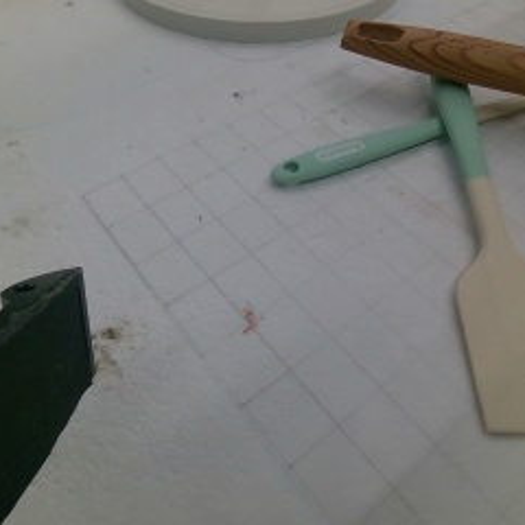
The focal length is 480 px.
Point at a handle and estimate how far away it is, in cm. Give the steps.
Position in the image: (502, 66)
Edges: (467, 81), (475, 38)
Size in the image = √((475 − 467)² + (81 − 38)²) = 44 px
Physical size ≈ 1.9 cm
Distance from the camera = focal length × physical size ÷ size in the image = 480 × 1.9 ÷ 44 = 20.7 cm
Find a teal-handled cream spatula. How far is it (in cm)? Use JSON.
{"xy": [506, 294], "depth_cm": 17.5}
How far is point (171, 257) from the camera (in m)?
0.189
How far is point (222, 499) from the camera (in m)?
0.137
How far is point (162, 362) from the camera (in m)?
0.162
